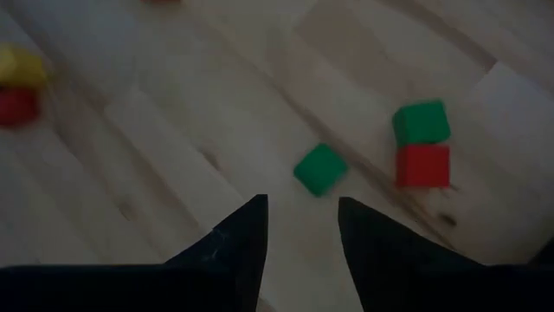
- Moving leftward in the image from the green block at (320,169), is the gripper heading away from or toward the red block at (422,165)?
= away from
- Which side edge, right or left, could the red block at (422,165) reach only after the longer sideways trip?
= left
